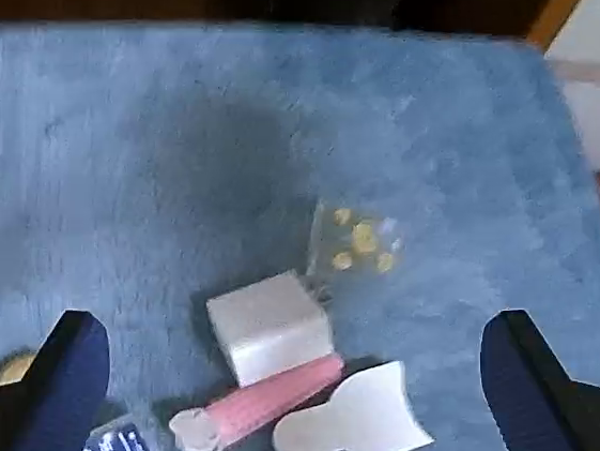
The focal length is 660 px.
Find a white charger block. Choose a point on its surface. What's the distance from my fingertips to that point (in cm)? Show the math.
Where the fingertips would meet: pixel (287, 323), depth ≈ 13.1 cm
White charger block: pixel (272, 327), depth ≈ 32.5 cm
Forward = object depth − fingertip depth = 32.5 − 13.1 = 19.4 cm
Right of the fingertips ≈ -0.8 cm
Down from the fingertips ≈ 5.4 cm
Straight-line distance = √(forward² + right² + down²) = √(19.4² + (-0.8)² + 5.4²) = 20.2 cm
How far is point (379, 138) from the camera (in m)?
0.44
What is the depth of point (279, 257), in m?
0.39
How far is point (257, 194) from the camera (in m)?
0.41
